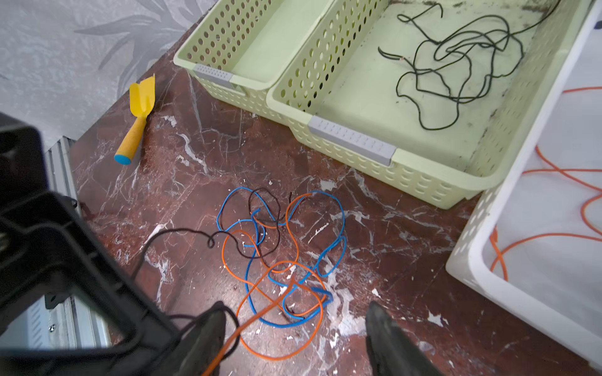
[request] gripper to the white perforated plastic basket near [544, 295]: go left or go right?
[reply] right
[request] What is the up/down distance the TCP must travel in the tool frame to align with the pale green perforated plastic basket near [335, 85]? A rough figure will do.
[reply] 77 millimetres up
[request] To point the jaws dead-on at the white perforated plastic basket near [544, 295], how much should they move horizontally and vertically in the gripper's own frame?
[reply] 196 millimetres right, 56 millimetres down
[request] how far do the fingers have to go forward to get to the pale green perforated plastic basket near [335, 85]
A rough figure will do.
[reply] about 277 millimetres
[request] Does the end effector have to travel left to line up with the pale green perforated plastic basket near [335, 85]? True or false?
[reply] false
